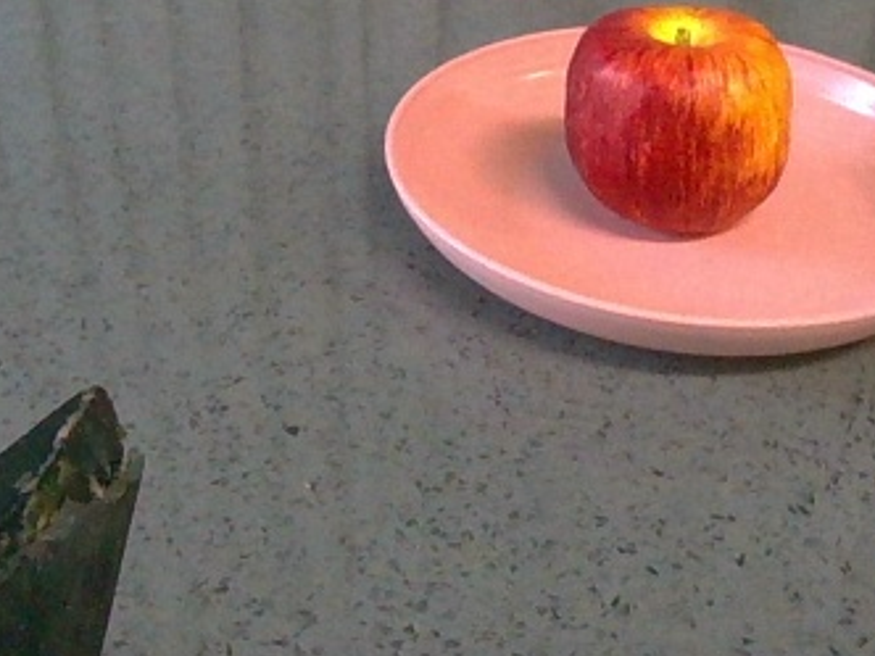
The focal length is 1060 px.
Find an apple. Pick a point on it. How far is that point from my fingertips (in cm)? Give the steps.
Where the fingertips would meet: pixel (542, 402), depth ≈ 10.2 cm
Apple: pixel (676, 114), depth ≈ 29.5 cm
Forward = object depth - fingertip depth = 29.5 - 10.2 = 19.3 cm
Right of the fingertips ≈ 5.4 cm
Down from the fingertips ≈ -4.0 cm
Straight-line distance = √(forward² + right² + down²) = √(19.3² + 5.4² + (-4.0)²) = 20.4 cm
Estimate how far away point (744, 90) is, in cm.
29.7
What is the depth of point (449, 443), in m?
0.258
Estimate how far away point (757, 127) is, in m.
0.299
